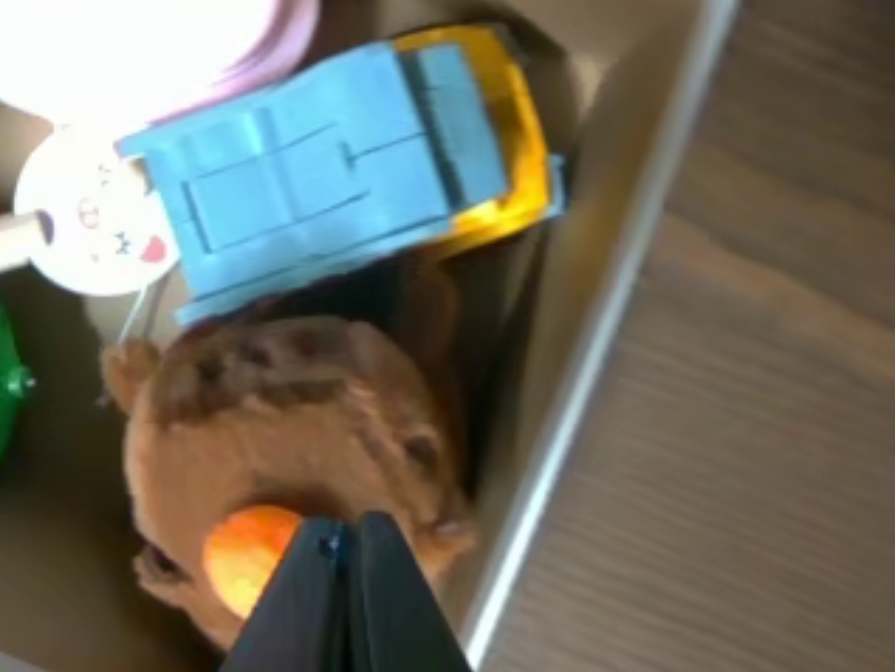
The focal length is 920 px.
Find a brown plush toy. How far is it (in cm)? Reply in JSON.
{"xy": [295, 419], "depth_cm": 17.5}
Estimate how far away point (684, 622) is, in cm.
27.4
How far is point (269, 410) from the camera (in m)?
0.176
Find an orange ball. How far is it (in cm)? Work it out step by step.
Pixel: (249, 537)
Endpoints: (218, 595), (267, 505)
Size in pixels = √((267 - 218)² + (595 - 505)²) = 102 px
Physical size ≈ 1.8 cm
Depth = focal length × physical size / size in pixels = 920 × 1.8 / 102 = 16.2 cm
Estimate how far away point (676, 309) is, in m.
0.274
